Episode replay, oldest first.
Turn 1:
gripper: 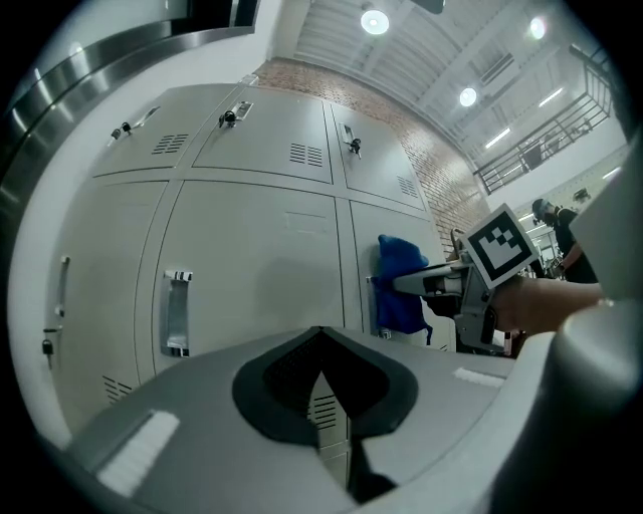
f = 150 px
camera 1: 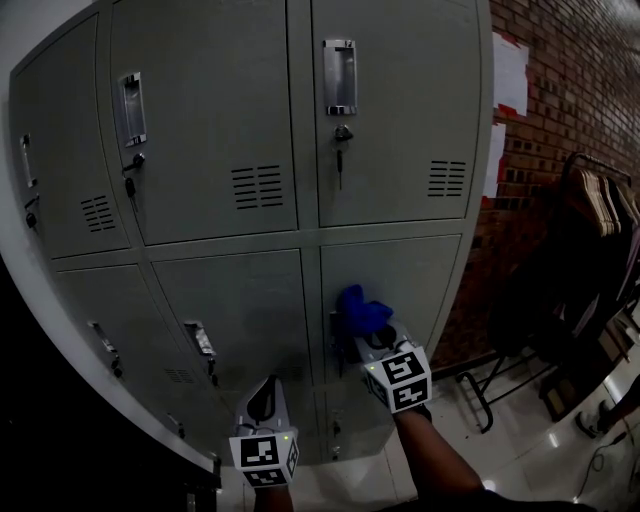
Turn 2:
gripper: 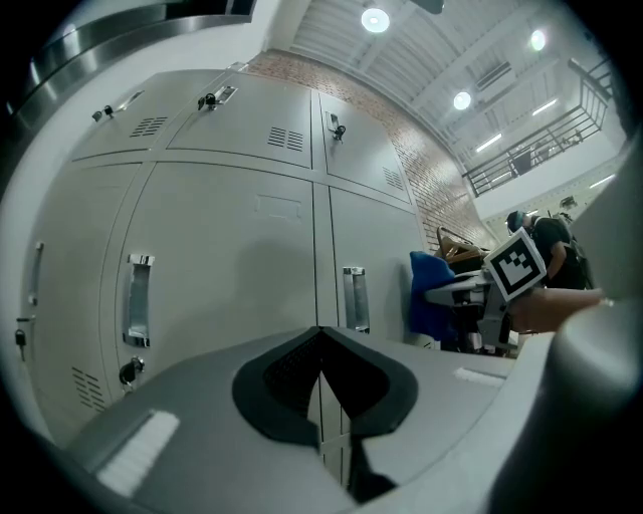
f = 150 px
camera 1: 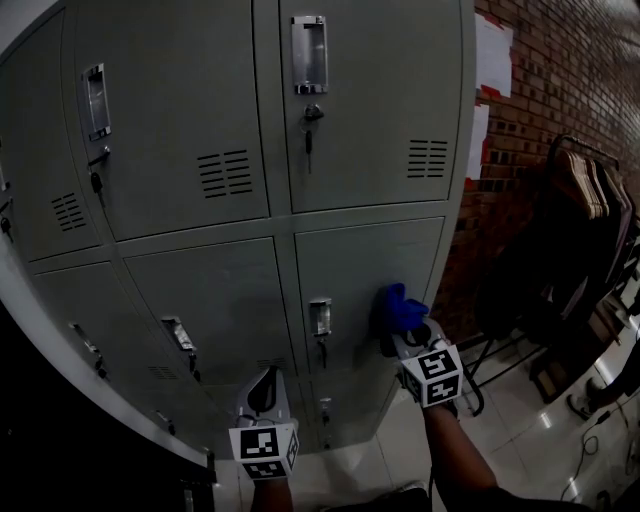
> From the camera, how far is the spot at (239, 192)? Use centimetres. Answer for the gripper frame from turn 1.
Seen from the camera, the spot at (239, 192) lies at a depth of 21.1 centimeters.
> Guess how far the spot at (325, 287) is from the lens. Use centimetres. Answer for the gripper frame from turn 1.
The z-distance from the camera to the spot at (325, 287) is 21.3 centimeters.
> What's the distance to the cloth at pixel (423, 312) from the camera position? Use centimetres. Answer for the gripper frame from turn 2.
The depth at the cloth at pixel (423, 312) is 23.0 centimeters.
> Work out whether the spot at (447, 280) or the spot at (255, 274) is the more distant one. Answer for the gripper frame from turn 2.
As for the spot at (447, 280) and the spot at (255, 274), the farther away is the spot at (447, 280).
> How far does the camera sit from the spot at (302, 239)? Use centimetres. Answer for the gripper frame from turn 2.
The spot at (302, 239) is at a depth of 21.1 centimeters.
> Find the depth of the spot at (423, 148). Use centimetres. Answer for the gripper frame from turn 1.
From the lens, the spot at (423, 148) is about 235.7 centimeters away.
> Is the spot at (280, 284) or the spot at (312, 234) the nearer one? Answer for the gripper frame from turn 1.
Of the spot at (312, 234) and the spot at (280, 284), the one nearer the lens is the spot at (280, 284).
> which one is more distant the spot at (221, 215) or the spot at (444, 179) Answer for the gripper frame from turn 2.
Of the spot at (221, 215) and the spot at (444, 179), the one farther from the camera is the spot at (444, 179).
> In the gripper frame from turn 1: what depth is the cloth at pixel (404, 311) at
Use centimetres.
The camera's distance to the cloth at pixel (404, 311) comes out to 20.7 centimeters.
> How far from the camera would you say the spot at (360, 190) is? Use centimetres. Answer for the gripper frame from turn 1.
The distance between the lens and the spot at (360, 190) is 30.1 centimeters.
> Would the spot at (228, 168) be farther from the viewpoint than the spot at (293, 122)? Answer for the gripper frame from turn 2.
Nope.
